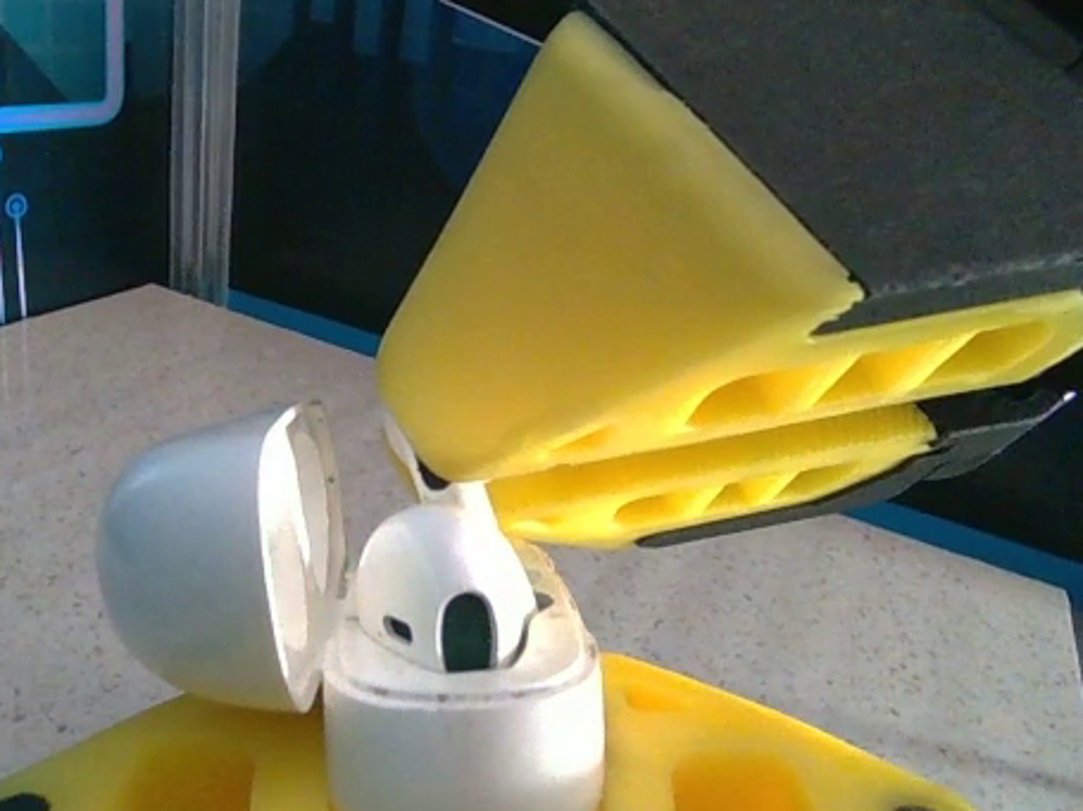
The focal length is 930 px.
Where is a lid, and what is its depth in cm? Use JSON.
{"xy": [220, 557], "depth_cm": 5.9}
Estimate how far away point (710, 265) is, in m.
0.071
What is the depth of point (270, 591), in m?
0.058
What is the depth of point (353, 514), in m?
0.503
